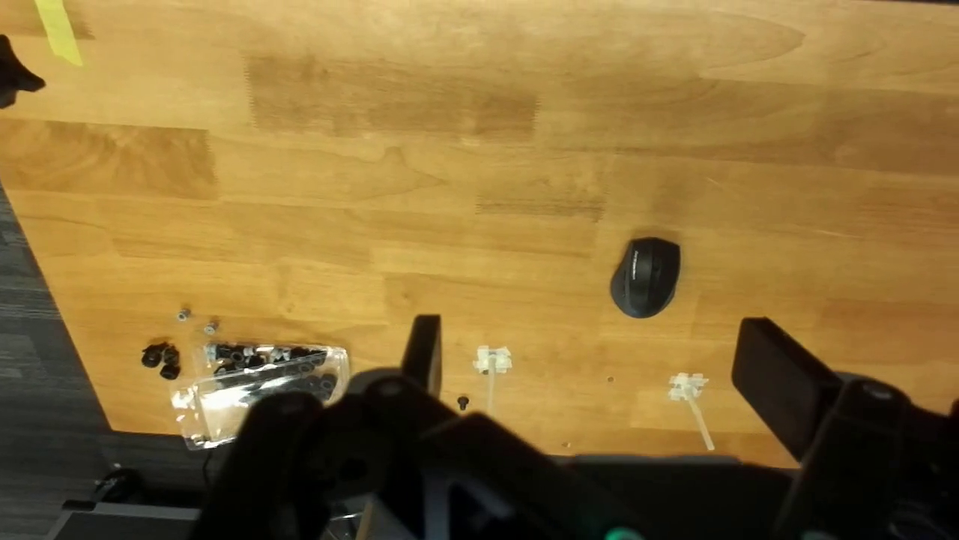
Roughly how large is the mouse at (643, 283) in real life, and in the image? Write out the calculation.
Physical size ~ 9.3 cm
Edges: (629, 315), (665, 240)
Apparent size = sqrt((665 - 629)**2 + (315 - 240)**2) = 83 px
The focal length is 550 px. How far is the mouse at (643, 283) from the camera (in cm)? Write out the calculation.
Depth = focal length * physical size / apparent size = 550 * 9.3 / 83 = 61.6 cm
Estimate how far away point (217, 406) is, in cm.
69.4
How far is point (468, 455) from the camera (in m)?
0.088
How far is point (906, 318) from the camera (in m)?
0.638
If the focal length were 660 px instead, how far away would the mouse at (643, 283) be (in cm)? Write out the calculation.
Depth = focal length * physical size / apparent size = 660 * 9.3 / 83 = 74.0 cm
